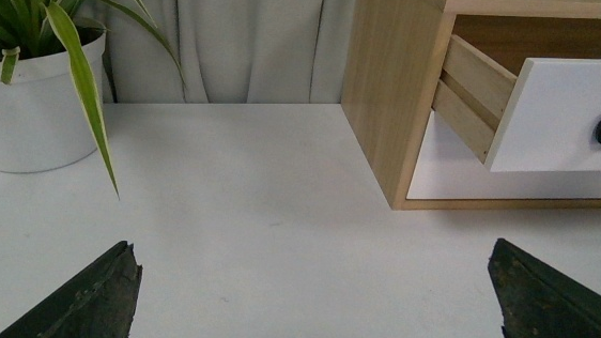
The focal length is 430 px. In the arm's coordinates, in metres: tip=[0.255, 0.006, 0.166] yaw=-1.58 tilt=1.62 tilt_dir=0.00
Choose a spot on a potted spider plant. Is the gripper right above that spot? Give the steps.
Potted spider plant: at (16, 104)
Spot straight below the gripper: below the picture
Offset right in the picture ≈ -0.251 m
Offset up in the picture ≈ 0.313 m
Picture right, in the arm's axes = (cos(yaw), sin(yaw)) = (cos(-1.58), sin(-1.58)) = (-0.009, -1.000)
Picture up, in the arm's axes = (-sin(yaw), cos(yaw)) = (1.000, -0.009)
Move = offset right × picture right + offset up × picture up = -0.251 × (-0.009, -1.000) + 0.313 × (1.000, -0.009) = (0.315, 0.248) m
Goal = tip + move = (0.255, 0.006) + (0.315, 0.248) = (0.570, 0.254) m
Distance to move = √(0.315² + 0.248²) = 0.401 m
Lined up (within 0.02 m)? 0.401 ≥ 0.02, so no
